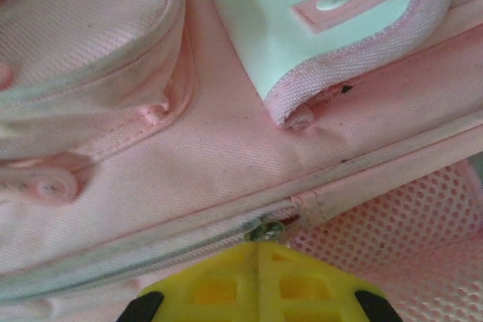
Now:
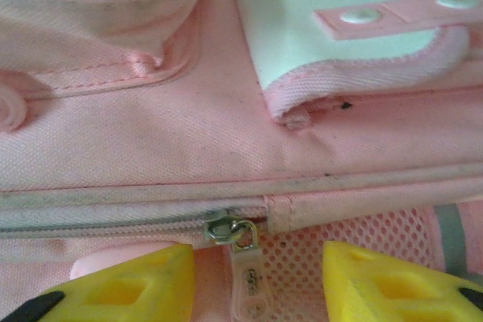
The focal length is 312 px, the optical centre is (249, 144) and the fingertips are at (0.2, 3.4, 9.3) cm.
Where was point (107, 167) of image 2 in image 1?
[150, 209]
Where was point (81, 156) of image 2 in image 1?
[127, 206]
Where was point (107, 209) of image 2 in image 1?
[160, 244]
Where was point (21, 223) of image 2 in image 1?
[99, 273]
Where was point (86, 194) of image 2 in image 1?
[140, 236]
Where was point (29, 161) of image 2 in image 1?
[90, 222]
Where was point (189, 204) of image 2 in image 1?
[227, 221]
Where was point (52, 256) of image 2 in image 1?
[132, 294]
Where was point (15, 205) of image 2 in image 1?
[90, 260]
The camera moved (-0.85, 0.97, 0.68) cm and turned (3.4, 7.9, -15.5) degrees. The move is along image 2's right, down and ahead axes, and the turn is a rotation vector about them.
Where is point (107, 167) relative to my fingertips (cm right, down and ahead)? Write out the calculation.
Match in image 1: (150, 209)
Lens distortion: small
With the camera's turn undone = (150, 209) rotated by (-3.4, -7.9, 15.5) degrees = (81, 196)
Shift in y = 196 - 167 = 29 px
Pixels from centre = 196 - 144 = 52 px
Depth = (focal length * move down - pixels from centre * move ahead) / shift = (312 * 0.97 - 52 * 0.68) / 29 = (302.64 - 35.36) / 29 = 267.28 / 29 = 9.2 cm
Right of the camera = (x - centre x) * depth / focal length = (107 - 249) * 9.2 / 312 = -4.2 cm
Down from the camera = (y - centre y) * depth / focal length = (167 - 144) * 9.2 / 312 = 0.7 cm
From the fingertips = (right, down, depth) - fingertips = (-4.2, 0.7, 9.2) - (0.2, 3.4, 9.3) = (-4.4, -2.7, -0.1) cm
Between the fingers? no
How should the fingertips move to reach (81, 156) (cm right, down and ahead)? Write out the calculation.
Match in image 1: (127, 206)
Lens distortion: small
With the camera's turn undone = (127, 206) rotated by (-3.4, -7.9, 15.5) degrees = (57, 186)
Shift in y = 186 - 156 = 30 px
Pixels from centre = 186 - 144 = 42 px
Depth = (focal length * move down - pixels from centre * move ahead) / shift = (312 * 0.97 - 42 * 0.68) / 30 = (302.64 - 28.56) / 30 = 274.08 / 30 = 9.1 cm
Right of the camera = (x - centre x) * depth / focal length = (81 - 249) * 9.1 / 312 = -4.9 cm
Down from the camera = (y - centre y) * depth / focal length = (156 - 144) * 9.1 / 312 = 0.3 cm
From the fingertips = (right, down, depth) - fingertips = (-4.9, 0.3, 9.1) - (0.2, 3.4, 9.3) = (-5.1, -3.1, -0.2) cm
Between the fingers? no
